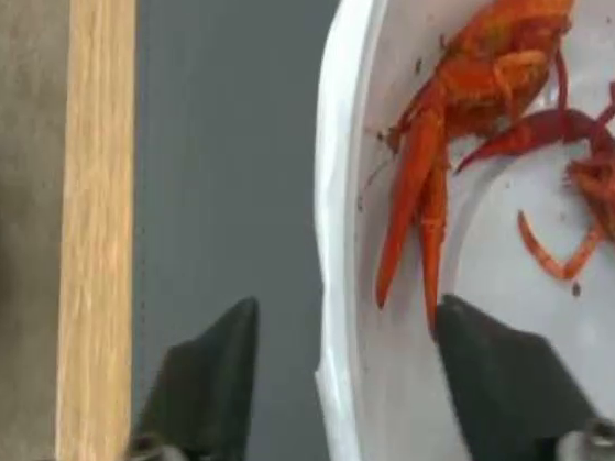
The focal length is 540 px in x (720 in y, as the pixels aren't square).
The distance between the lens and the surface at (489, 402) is 10 centimetres.
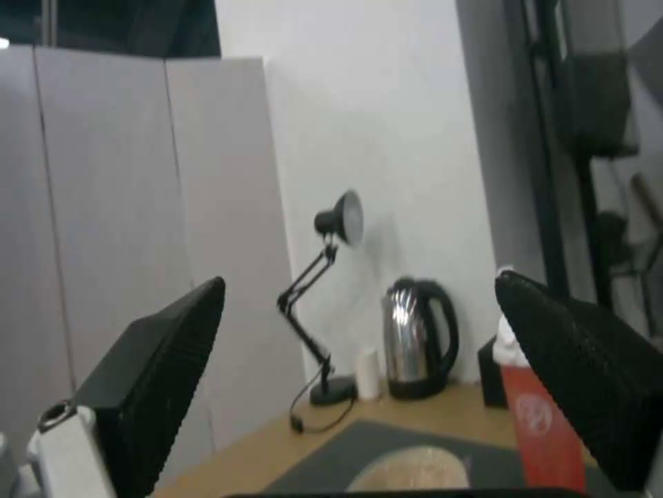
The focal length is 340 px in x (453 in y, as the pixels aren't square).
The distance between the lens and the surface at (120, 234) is 120 centimetres.
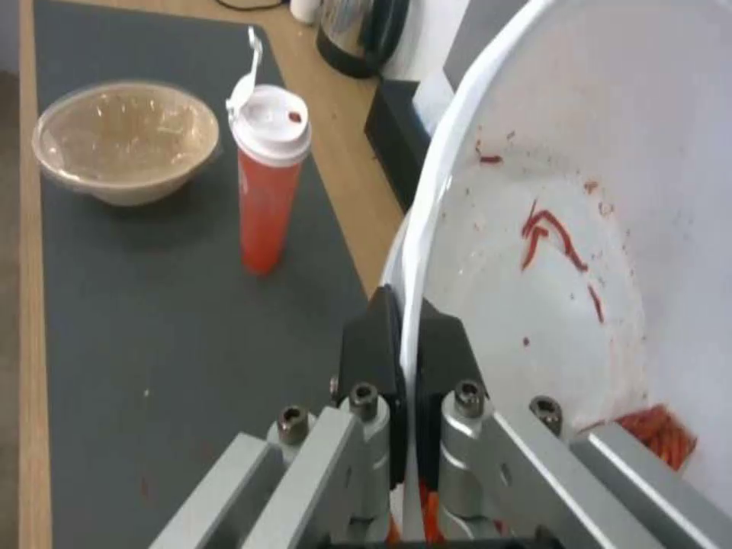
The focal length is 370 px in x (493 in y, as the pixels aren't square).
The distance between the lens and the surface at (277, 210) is 46 centimetres.
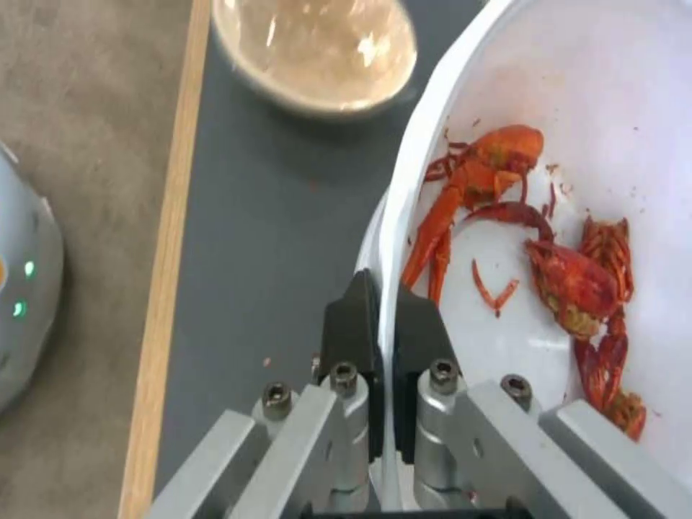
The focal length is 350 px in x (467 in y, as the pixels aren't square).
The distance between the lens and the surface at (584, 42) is 17 centimetres.
